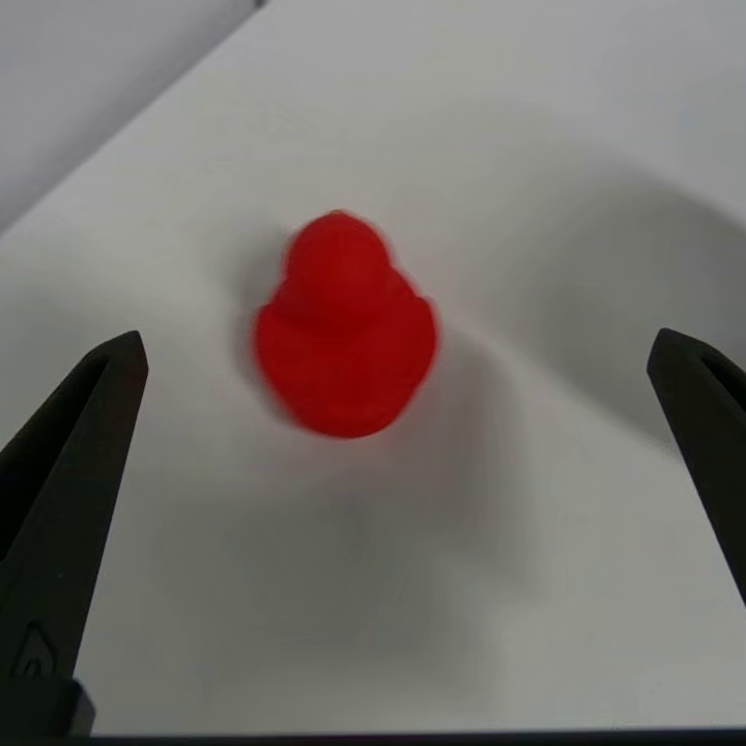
Point to a red duck, then give the depth in mm.
(x=346, y=337), 165 millimeters

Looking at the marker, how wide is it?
I don't see any marker in this image.

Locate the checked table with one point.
This photo doesn't show any checked table.

